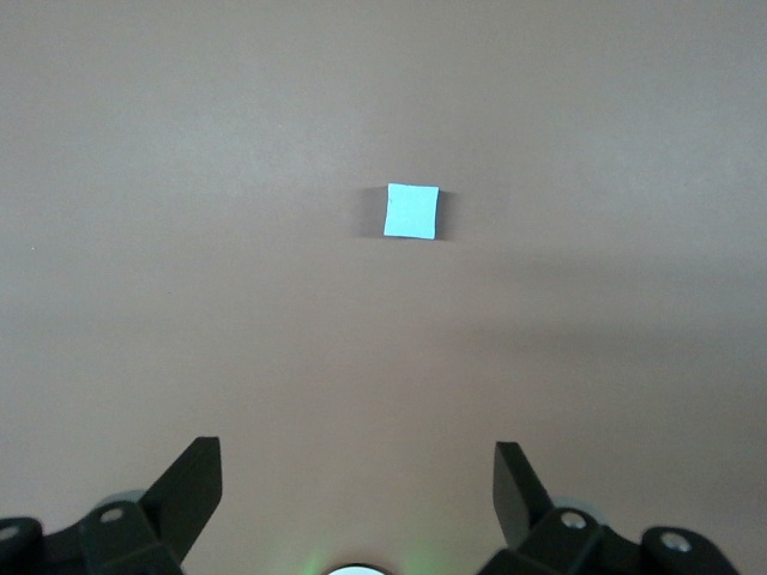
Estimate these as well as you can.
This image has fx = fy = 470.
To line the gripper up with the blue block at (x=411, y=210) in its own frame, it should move 0.04 m to the right and 0.12 m up.
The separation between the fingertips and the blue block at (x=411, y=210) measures 0.41 m.
